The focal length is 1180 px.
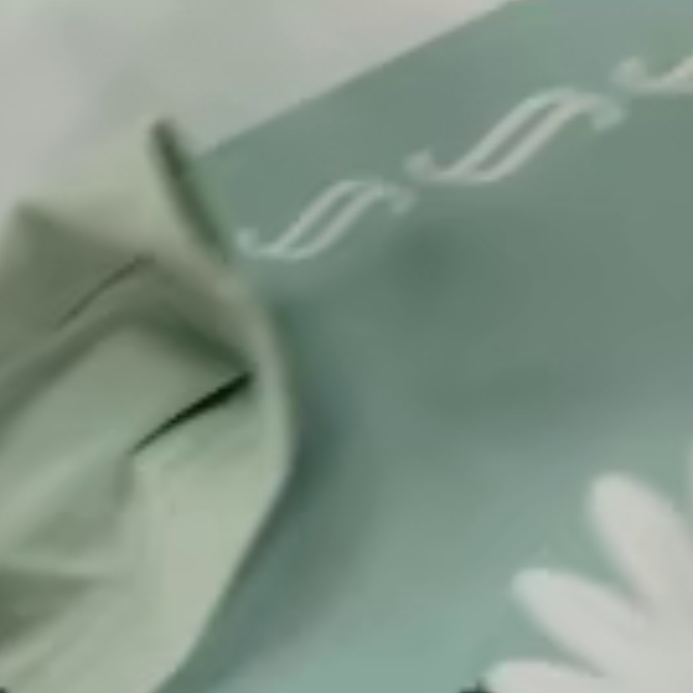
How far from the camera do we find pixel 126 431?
23.6 cm

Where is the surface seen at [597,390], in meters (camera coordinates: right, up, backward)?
(0.043, -0.008, -0.208)

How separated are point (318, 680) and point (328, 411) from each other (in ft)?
0.191

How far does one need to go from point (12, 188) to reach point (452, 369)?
95 mm

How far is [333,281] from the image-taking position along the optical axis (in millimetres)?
219

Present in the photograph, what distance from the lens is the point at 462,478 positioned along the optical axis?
220 millimetres

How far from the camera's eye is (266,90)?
214 mm

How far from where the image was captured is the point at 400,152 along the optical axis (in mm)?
209

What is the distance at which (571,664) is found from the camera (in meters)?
0.220

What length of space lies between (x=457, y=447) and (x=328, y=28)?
0.249ft

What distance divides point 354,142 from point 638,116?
0.153 feet

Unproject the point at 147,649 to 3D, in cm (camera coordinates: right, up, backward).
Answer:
(-4.3, -6.5, -24.8)

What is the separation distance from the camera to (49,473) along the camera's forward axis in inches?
9.40

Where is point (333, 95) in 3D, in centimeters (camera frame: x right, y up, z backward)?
(-0.3, 4.3, -21.1)

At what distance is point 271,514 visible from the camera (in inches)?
9.29

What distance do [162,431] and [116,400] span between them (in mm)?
11

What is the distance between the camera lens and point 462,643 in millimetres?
227

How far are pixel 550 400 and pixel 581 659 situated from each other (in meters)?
0.050
